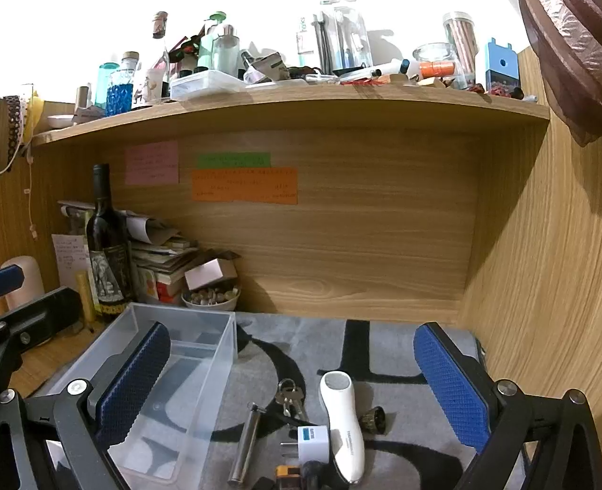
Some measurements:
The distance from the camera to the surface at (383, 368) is 38.1 cm.
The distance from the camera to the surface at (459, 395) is 7.1 cm.
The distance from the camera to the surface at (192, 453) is 19.2 cm.
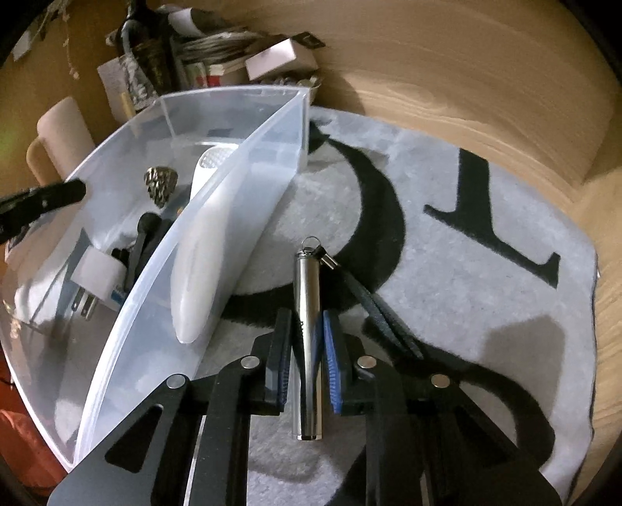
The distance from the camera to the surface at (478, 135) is 23.1 cm.
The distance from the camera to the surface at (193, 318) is 11.7 cm.
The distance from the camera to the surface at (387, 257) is 15.6 cm.
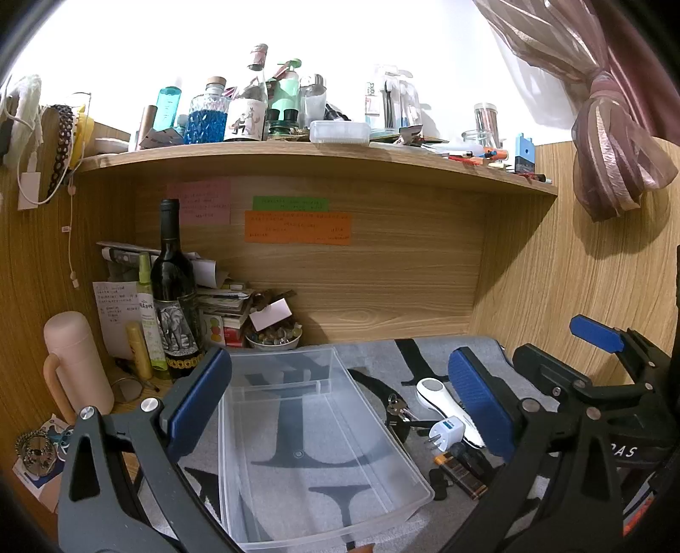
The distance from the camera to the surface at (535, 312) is 38.3 cm.
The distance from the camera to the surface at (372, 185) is 49.5 cm.
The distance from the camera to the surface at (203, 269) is 37.0 cm.
